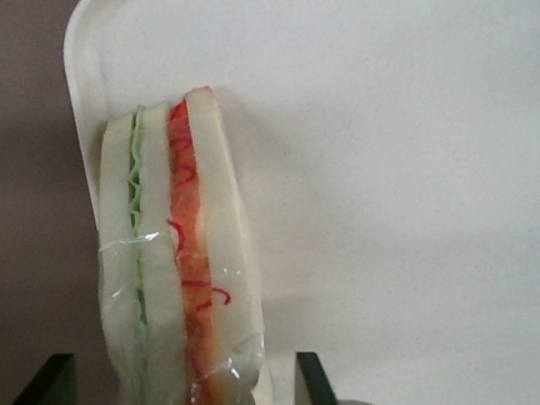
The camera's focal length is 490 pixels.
Question: Where along the depth axis is pixel column 40, row 379, counting from the camera? In cm, please. Roughly is fine. Format: JSON
Answer: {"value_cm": 13}

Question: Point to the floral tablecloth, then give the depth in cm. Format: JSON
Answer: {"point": null, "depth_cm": null}

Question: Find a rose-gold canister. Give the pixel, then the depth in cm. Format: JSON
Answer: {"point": null, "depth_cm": null}

